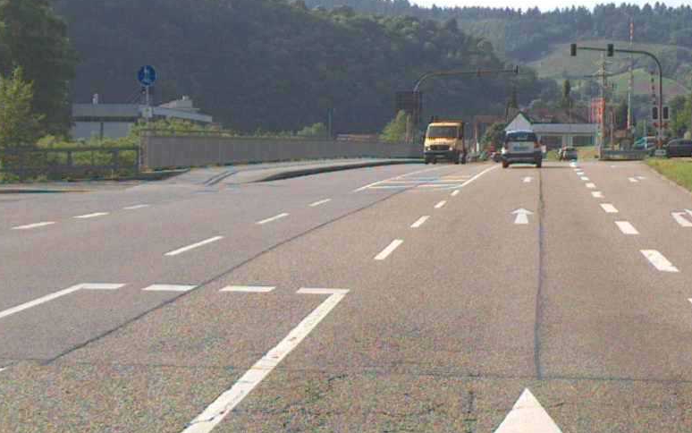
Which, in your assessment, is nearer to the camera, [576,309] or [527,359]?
[527,359]

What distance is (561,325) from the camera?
11.2 meters

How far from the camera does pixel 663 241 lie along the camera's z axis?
1967 cm

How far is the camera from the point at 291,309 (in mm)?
11818

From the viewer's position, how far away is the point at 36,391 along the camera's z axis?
8.15 m

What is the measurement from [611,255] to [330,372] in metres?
9.08

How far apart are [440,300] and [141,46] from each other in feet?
105

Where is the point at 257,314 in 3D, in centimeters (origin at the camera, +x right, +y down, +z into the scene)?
(-67, 72, 1150)

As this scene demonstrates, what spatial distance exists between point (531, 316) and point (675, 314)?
121 cm

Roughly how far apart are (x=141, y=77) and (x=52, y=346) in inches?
1326

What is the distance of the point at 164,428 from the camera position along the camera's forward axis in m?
7.23

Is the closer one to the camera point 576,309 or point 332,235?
point 576,309

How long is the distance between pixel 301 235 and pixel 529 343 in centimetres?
963

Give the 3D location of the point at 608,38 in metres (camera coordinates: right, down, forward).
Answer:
(14.27, -9.19, 77.47)

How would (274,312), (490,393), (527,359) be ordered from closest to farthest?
(490,393) → (527,359) → (274,312)

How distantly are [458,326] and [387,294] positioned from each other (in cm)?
192

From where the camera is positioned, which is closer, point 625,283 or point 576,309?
point 576,309

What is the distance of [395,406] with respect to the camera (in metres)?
7.85

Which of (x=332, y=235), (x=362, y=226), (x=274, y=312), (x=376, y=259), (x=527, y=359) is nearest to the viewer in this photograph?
(x=527, y=359)

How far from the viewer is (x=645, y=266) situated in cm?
1617

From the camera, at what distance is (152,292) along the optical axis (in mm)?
12951

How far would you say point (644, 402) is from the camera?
26.4ft

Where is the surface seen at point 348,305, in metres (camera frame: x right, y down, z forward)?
(0.03, 0.70, 12.10)
